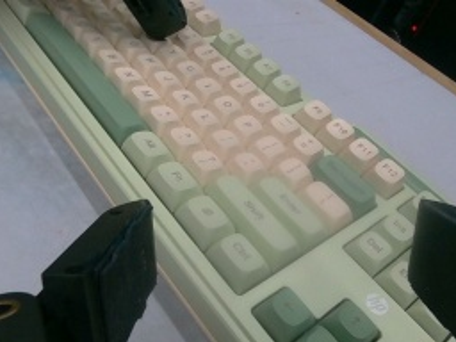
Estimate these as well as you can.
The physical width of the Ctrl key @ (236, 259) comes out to seventeen millimetres.
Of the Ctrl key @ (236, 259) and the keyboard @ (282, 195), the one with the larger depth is the keyboard.
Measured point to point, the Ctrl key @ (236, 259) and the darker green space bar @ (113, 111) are one hundred millimetres apart.
